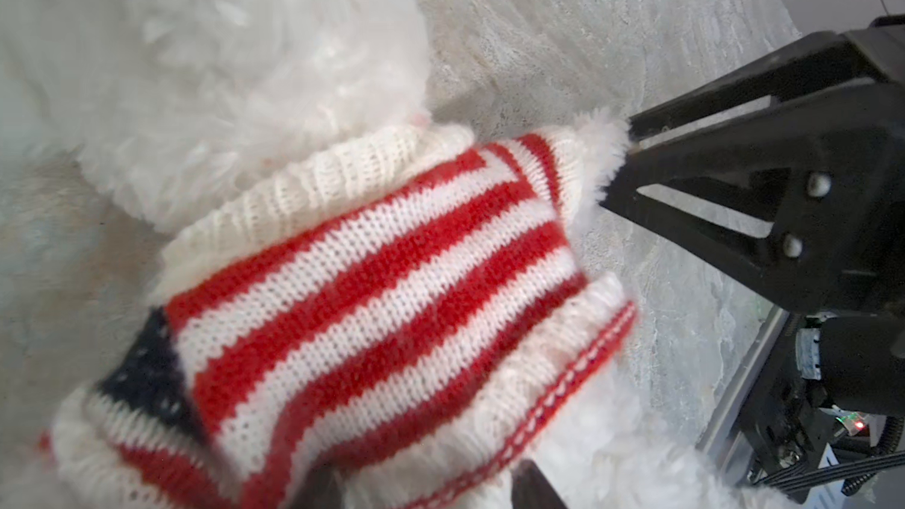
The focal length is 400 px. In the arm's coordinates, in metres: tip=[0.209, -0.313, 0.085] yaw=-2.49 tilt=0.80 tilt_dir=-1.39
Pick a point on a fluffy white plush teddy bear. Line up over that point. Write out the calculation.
Fluffy white plush teddy bear: pixel (182, 23)
Spot straight below the gripper: (422, 485)
Error right in the image ~ -0.058 m
Error up in the image ~ 0.087 m
Image right, in the arm's axes = (cos(yaw), sin(yaw)) = (cos(-2.49), sin(-2.49)) = (-0.795, -0.606)
Image up, in the arm's axes = (-sin(yaw), cos(yaw)) = (0.606, -0.795)
Move = error right * image right + error up * image up = -0.058 * (-0.795, -0.606) + 0.087 * (0.606, -0.795) = (0.099, -0.034) m
New position = tip + move = (0.209, -0.313) + (0.099, -0.034) = (0.308, -0.347) m
Distance to move = sqrt(0.099**2 + (-0.034)**2) = 0.105 m
Lined up to begin with (within 0.02 m)? 0.105 >= 0.02, so no
